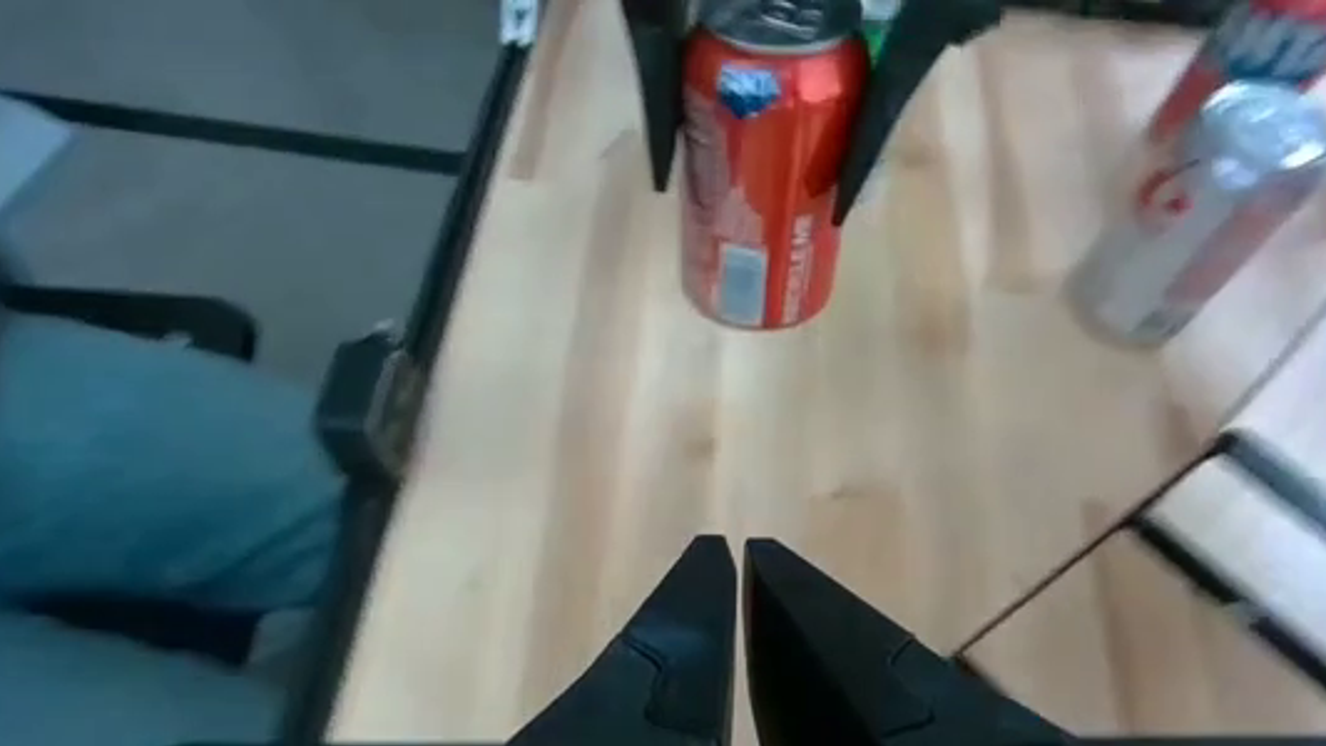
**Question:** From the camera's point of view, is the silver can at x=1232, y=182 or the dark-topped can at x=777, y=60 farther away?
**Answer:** The silver can.

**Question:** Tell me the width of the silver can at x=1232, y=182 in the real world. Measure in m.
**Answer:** Approximately 0.062 m.

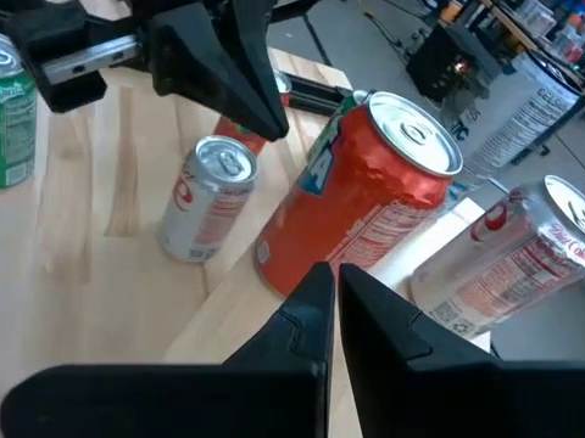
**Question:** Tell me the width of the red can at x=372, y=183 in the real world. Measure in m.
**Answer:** Approximately 0.059 m.

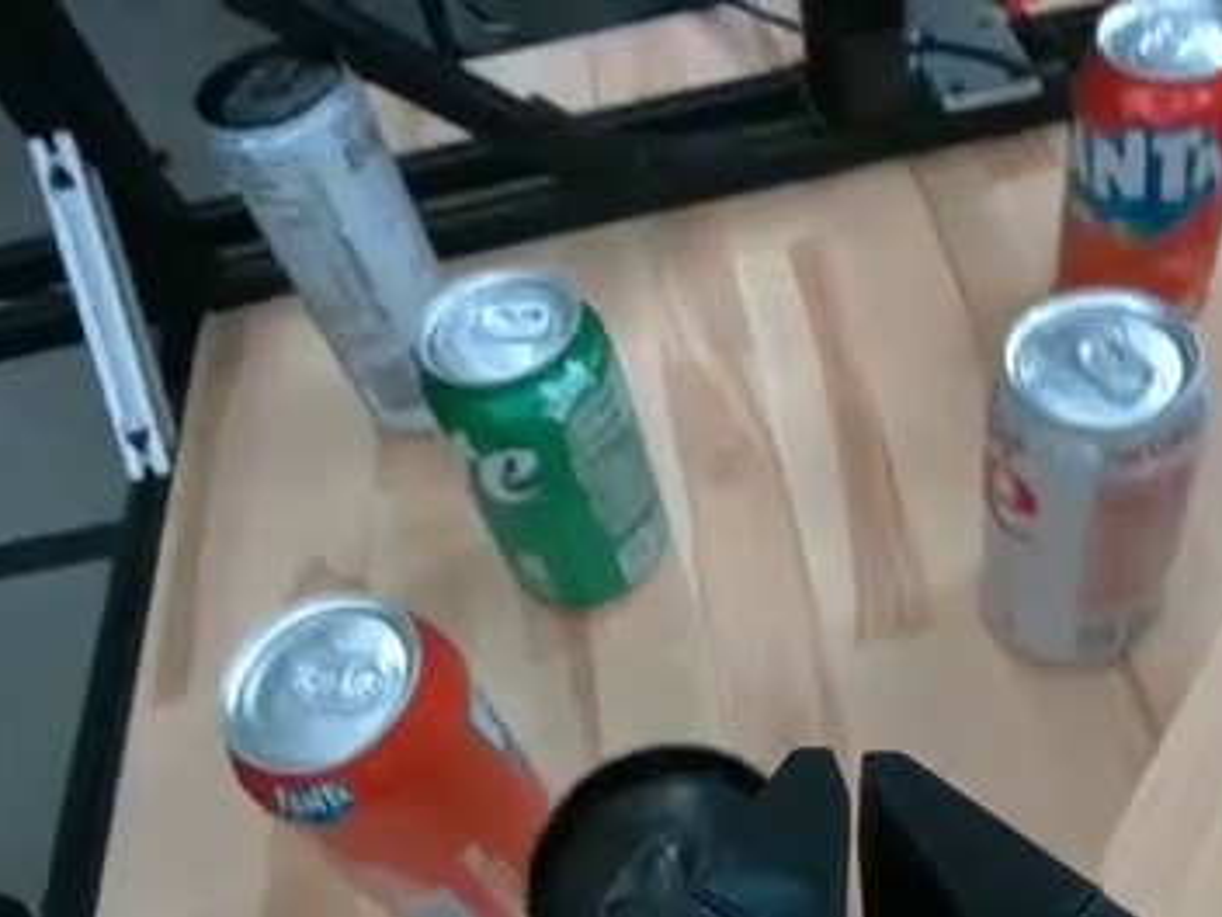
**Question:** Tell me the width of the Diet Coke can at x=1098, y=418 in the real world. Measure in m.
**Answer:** Approximately 0.059 m.

